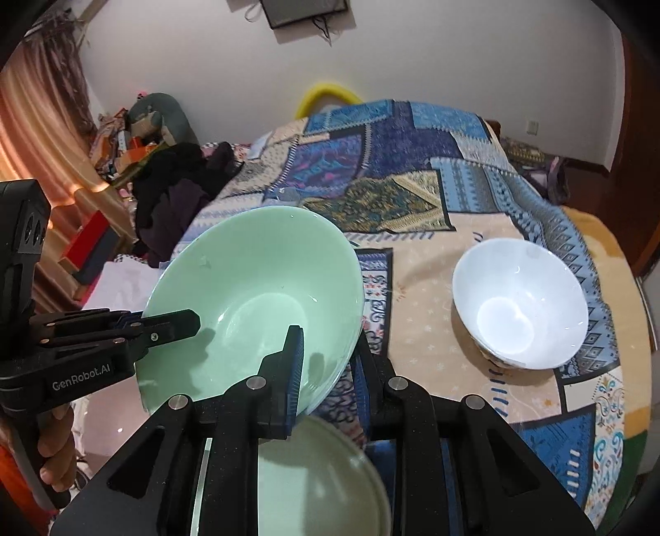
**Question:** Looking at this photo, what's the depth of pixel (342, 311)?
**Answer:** 13.2 centimetres

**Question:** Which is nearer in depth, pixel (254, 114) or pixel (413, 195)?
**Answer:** Pixel (413, 195)

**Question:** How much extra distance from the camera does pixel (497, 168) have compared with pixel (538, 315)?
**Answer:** 17.2 centimetres

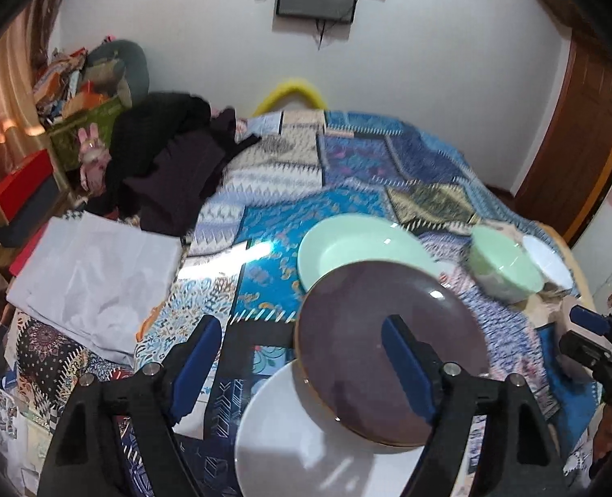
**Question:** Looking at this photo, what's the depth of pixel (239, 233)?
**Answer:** 38.1 centimetres

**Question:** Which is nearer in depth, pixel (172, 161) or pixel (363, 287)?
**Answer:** Pixel (363, 287)

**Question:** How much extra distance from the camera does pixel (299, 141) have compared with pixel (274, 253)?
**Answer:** 32.3 centimetres

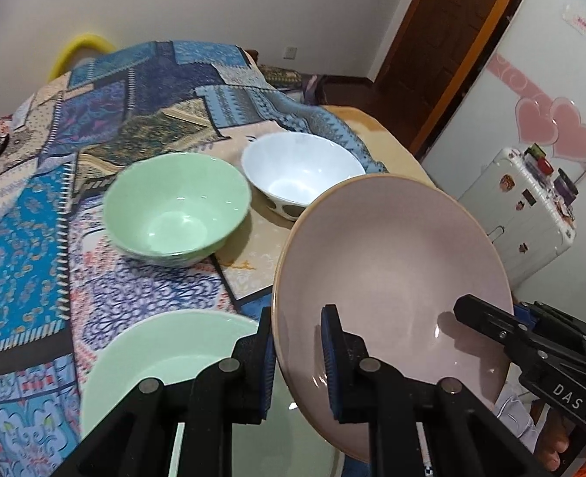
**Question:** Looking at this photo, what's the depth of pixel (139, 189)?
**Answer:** 24.1 centimetres

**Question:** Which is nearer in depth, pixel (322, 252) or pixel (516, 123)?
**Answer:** Pixel (322, 252)

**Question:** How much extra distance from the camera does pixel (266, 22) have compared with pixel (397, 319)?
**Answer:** 103.0 centimetres

